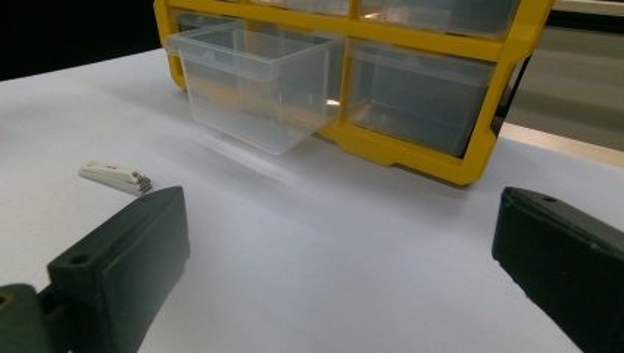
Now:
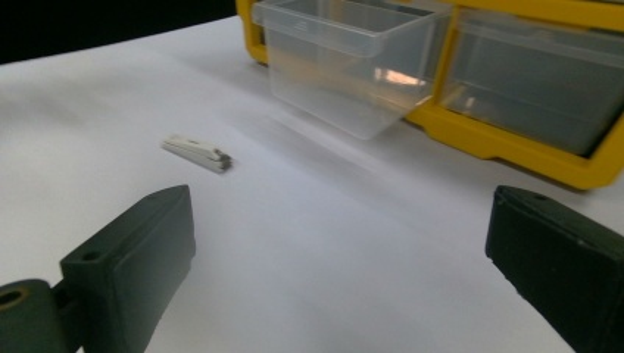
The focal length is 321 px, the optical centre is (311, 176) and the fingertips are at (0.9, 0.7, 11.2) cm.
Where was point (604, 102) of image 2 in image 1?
[465, 111]
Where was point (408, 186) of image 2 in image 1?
[320, 194]
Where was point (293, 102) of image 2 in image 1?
[214, 125]
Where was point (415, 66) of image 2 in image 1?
[319, 88]
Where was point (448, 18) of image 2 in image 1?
[342, 46]
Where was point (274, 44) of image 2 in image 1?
[190, 72]
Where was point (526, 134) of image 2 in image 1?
[417, 142]
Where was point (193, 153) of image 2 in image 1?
[111, 178]
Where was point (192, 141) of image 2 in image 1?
[109, 167]
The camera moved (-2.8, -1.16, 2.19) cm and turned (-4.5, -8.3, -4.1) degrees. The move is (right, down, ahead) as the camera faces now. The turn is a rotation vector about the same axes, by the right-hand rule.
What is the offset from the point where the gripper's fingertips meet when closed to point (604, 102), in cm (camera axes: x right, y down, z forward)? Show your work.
Match in image 1: (465, 111)
Lens distortion: small
Corrected for the turn = (465, 111) rotated by (4.5, 8.3, 4.1) degrees = (537, 91)
Disparity in x = 537 - 604 = -67 px
Pixels from centre = 537 - 311 = 226 px
Depth = (focal length * move right - pixels from centre * move ahead) / disparity = (321 * (-2.8) - 226 * 2.19) / (-67) = (-898.8 - 494.94) / (-67) = -1393.74 / (-67) = 20.8 cm
Right of the camera: about 19.2 cm
Down from the camera: about -4.8 cm
Offset = (right, down, depth) - fingertips = (19.2, -4.8, 20.8) - (0.9, 0.7, 11.2) = (18.3, -5.5, 9.6) cm
Between the fingers? no
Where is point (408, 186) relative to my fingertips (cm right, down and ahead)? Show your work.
Match in image 1: (320, 194)
Lens distortion: small
Corrected for the turn = (320, 194) rotated by (4.5, 8.3, 4.1) degrees = (367, 171)
Disparity in x = 367 - 408 = -41 px
Pixels from centre = 367 - 311 = 56 px
Depth = (focal length * move right - pixels from centre * move ahead) / disparity = (321 * (-2.8) - 56 * 2.19) / (-41) = (-898.8 - 122.64) / (-41) = -1021.44 / (-41) = 24.9 cm
Right of the camera = (x - centre x) * depth / focal length = (408 - 311) * 24.9 / 321 = 7.5 cm
Down from the camera = (y - centre y) * depth / focal length = (186 - 176) * 24.9 / 321 = 0.8 cm
Offset = (right, down, depth) - fingertips = (7.5, 0.8, 24.9) - (0.9, 0.7, 11.2) = (6.6, 0.1, 13.7) cm
Between the fingers? no
